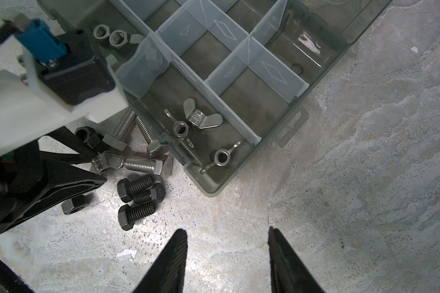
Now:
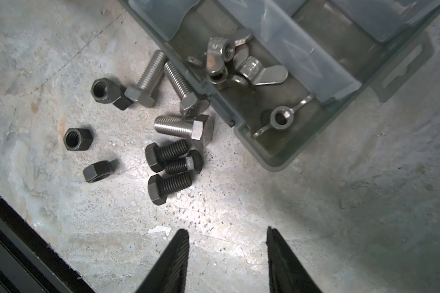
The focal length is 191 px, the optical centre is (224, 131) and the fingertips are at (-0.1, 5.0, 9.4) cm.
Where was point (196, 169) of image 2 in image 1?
[158, 198]
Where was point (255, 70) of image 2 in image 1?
[200, 118]
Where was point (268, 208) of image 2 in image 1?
[216, 227]
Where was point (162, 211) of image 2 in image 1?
[130, 236]
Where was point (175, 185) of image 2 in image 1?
[141, 213]
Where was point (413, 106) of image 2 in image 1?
[313, 146]
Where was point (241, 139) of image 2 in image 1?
[188, 175]
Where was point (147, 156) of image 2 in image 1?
[119, 189]
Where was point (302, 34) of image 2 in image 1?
[226, 107]
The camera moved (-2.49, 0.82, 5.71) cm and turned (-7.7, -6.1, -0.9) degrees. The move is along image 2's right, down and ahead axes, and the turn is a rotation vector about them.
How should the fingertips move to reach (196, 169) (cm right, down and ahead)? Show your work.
In image 1: (158, 198)
Lens distortion: small
With the camera's turn undone = (158, 198) rotated by (7.7, 6.1, 0.9) degrees = (181, 168)
Parallax in x = 181 - 196 = -15 px
Pixels from centre = 181 - 224 = -43 px
Depth = (focal length · move right - pixels from centre · move ahead) / parallax = (191 · (-2.49) - (-43) · 5.71) / (-15) = (-475.59 - (-245.53)) / (-15) = -230.06 / (-15) = 15.3 cm
Right of the camera ≈ -2.3 cm
Down from the camera ≈ 2.9 cm
Offset = (right, down, depth) - fingertips = (-2.3, 2.9, 15.3) - (-0.1, 5.0, 9.4) = (-2.2, -2.1, 5.9) cm
Would closing now pinch that exact spot? no
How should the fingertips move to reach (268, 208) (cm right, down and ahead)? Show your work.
In image 1: (216, 227)
Lens distortion: small
With the camera's turn undone = (216, 227) rotated by (7.7, 6.1, 0.9) degrees = (235, 197)
Parallax in x = 235 - 268 = -33 px
Pixels from centre = 235 - 224 = 11 px
Depth = (focal length · move right - pixels from centre · move ahead) / parallax = (191 · (-2.49) - 11 · 5.71) / (-33) = (-475.59 - 62.81) / (-33) = -538.4 / (-33) = 16.3 cm
Right of the camera ≈ 3.8 cm
Down from the camera ≈ 6.2 cm
Offset = (right, down, depth) - fingertips = (3.8, 6.2, 16.3) - (-0.1, 5.0, 9.4) = (3.9, 1.2, 6.9) cm
Would closing now pinch that exact spot? no
